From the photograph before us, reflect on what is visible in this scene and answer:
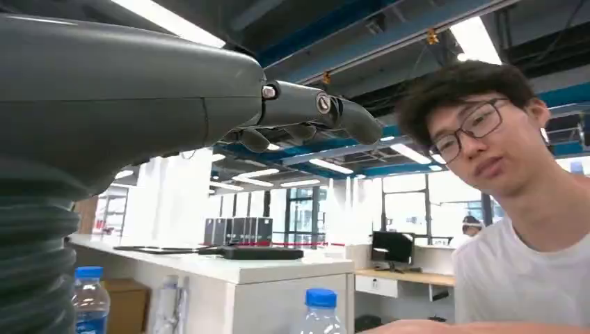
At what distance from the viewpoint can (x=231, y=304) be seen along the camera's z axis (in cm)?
29.4

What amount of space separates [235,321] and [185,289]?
503mm

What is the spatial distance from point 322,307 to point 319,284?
3.33 inches

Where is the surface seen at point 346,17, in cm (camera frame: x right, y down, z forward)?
(33.5, -107.1, 209.4)

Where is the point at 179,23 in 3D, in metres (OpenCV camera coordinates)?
(-0.920, -1.111, 2.261)

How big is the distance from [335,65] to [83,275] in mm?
2579

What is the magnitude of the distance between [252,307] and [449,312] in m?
2.35

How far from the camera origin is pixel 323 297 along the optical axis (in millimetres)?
292

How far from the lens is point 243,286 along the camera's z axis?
0.987ft

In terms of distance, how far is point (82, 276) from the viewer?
41.3 centimetres

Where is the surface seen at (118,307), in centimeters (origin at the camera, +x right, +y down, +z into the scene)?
(-48.6, 37.5, 79.2)

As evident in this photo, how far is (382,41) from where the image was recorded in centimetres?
236.8

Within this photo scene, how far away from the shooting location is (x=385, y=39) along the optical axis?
2.35 meters

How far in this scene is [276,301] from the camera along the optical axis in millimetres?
326

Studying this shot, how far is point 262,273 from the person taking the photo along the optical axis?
0.32 m

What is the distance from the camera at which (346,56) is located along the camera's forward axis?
2.59m
